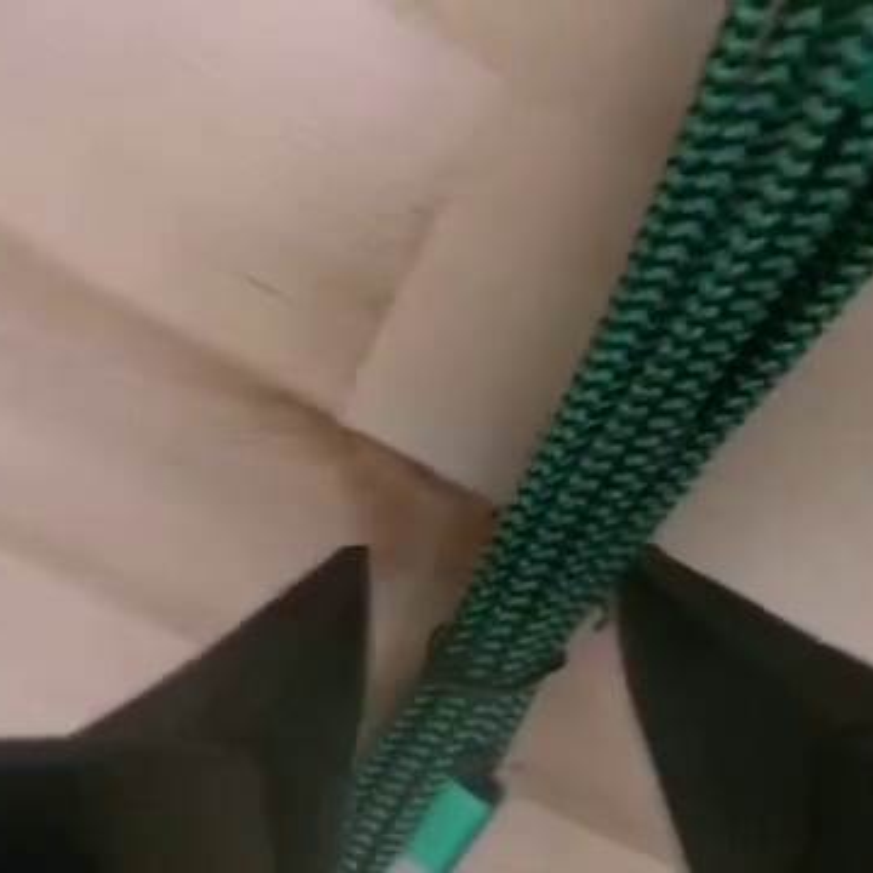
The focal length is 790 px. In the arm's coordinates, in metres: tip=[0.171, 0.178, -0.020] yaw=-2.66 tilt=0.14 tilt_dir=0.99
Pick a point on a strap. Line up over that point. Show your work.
Strap: pixel (835, 141)
Going straight down, the gripper lands at: (504, 574)
Gap right in the image ≈ 0.027 m
Gap up in the image ≈ 0.058 m
Image right, in the arm's axes = (cos(yaw), sin(yaw)) = (cos(-2.66), sin(-2.66)) = (-0.886, -0.463)
Image up, in the arm's axes = (-sin(yaw), cos(yaw)) = (0.463, -0.886)
Move = gap right * image right + gap up * image up = 0.027 * (-0.886, -0.463) + 0.058 * (0.463, -0.886) = (0.003, -0.064) m
New position = tip + move = (0.171, 0.178) + (0.003, -0.064) = (0.174, 0.114) m
Distance to move = sqrt(0.003^2 + (-0.064)^2) = 0.064 m
Lined up already (within 0.02 m)? 0.064 >= 0.02, so no
